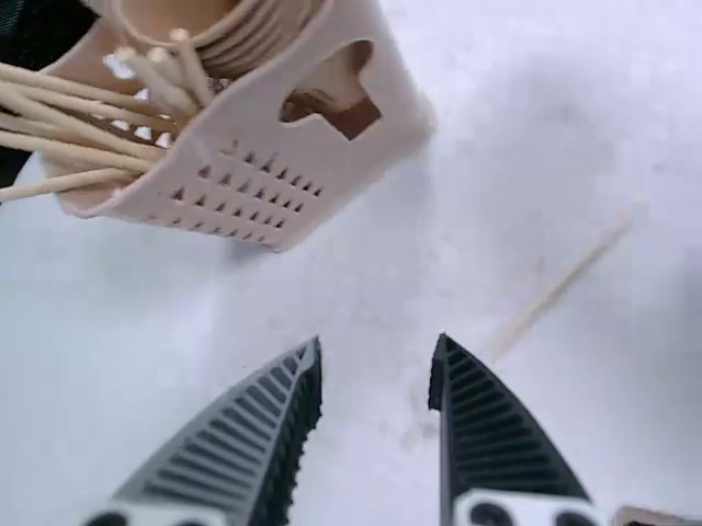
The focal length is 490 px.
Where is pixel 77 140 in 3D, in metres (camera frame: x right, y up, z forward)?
(-0.116, 0.052, 0.211)

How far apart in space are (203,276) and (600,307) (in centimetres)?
26.5

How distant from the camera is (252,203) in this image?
26.0 centimetres

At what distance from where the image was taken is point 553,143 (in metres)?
0.28

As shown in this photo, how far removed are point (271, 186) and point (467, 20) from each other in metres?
0.16

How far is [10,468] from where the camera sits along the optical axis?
17.01 inches

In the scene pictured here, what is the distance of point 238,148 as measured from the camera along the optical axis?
0.21m

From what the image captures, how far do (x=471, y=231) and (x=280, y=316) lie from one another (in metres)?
0.14

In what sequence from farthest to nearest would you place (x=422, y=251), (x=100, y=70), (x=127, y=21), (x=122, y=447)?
1. (x=122, y=447)
2. (x=422, y=251)
3. (x=100, y=70)
4. (x=127, y=21)

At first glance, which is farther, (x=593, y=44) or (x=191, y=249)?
(x=191, y=249)

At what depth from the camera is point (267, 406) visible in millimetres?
104

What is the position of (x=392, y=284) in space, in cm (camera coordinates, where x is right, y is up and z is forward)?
(2.6, -1.3, 30.8)

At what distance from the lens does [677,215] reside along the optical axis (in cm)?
25.6

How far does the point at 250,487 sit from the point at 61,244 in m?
0.42

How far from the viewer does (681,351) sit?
25.2 centimetres

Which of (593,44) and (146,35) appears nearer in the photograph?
(146,35)

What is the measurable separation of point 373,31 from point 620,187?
15.8 centimetres

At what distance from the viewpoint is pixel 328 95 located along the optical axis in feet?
0.76

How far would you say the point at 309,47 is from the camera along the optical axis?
0.598 ft

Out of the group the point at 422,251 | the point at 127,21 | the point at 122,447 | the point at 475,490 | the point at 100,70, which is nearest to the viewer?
the point at 475,490

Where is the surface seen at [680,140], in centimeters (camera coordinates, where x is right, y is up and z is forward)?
(17.1, 6.4, 25.8)

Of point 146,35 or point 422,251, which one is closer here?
point 146,35

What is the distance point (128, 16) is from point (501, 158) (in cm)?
20.3
